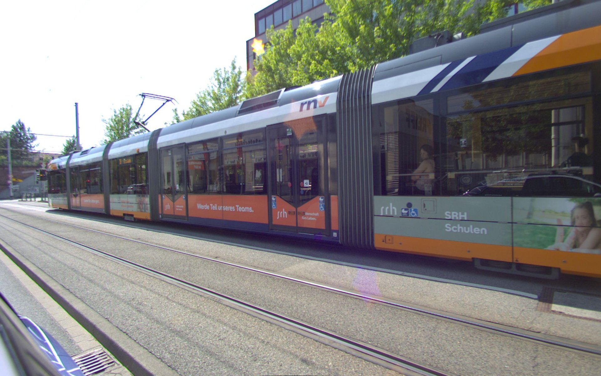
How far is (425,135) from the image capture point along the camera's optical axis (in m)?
4.49

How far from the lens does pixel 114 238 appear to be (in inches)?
335

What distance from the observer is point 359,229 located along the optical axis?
5320mm

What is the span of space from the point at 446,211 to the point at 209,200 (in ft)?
19.1

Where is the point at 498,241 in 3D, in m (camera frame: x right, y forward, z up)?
(2.60, 3.99, -0.67)

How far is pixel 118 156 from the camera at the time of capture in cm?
1231

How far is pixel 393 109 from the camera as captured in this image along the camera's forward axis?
16.2 ft

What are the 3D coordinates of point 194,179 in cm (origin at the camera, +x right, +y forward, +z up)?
(-283, 871, 21)

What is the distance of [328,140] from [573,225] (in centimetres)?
569

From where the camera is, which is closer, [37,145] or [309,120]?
[309,120]

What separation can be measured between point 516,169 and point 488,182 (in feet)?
1.16

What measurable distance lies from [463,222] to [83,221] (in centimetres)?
1438

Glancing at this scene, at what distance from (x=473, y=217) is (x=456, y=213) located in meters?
0.22

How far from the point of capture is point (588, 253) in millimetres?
3470

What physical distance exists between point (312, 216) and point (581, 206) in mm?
3818

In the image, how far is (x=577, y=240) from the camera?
137 inches

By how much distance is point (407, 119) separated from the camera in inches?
185

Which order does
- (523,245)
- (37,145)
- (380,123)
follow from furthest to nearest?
(37,145), (380,123), (523,245)

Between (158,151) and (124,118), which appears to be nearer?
(158,151)

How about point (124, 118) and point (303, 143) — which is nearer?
point (303, 143)

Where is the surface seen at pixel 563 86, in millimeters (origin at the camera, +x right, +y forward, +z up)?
(4210, 4912, 1542)

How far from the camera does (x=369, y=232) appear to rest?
17.3 ft

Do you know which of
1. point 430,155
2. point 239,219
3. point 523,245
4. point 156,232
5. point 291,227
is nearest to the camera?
point 523,245
